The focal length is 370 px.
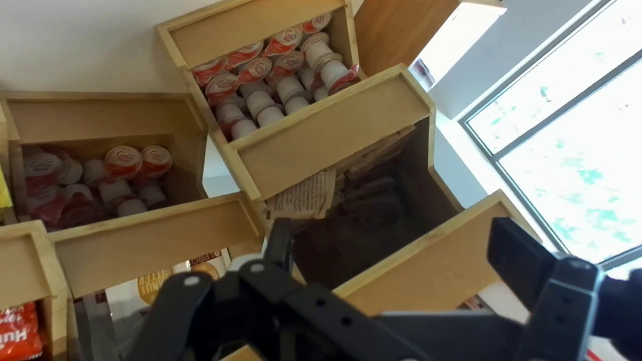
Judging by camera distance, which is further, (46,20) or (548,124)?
(548,124)

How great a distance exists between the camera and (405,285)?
0.817 feet

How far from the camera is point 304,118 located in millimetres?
291

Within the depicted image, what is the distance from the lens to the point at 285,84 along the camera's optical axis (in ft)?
1.34

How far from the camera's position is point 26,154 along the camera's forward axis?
1.049 ft

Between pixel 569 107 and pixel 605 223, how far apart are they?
0.69 metres

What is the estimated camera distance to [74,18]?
0.889 ft

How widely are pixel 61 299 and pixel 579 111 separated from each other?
8.362ft

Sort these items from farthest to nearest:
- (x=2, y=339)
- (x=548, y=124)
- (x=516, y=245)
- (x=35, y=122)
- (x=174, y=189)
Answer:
(x=548, y=124) > (x=174, y=189) > (x=35, y=122) > (x=2, y=339) > (x=516, y=245)

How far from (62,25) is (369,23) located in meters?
0.30

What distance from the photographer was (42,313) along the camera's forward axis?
23.3cm

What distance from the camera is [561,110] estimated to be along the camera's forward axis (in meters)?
2.17

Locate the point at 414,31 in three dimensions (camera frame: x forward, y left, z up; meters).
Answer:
(0.388, -0.096, 0.160)

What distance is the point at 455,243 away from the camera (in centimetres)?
26.1

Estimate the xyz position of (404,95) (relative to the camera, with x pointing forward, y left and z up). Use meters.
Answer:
(0.305, -0.067, 0.073)

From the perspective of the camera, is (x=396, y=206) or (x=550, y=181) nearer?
(x=396, y=206)

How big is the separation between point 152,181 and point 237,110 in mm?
146

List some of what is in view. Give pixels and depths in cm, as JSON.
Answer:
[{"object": "printed brown sachet", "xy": [303, 196], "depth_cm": 27.2}]
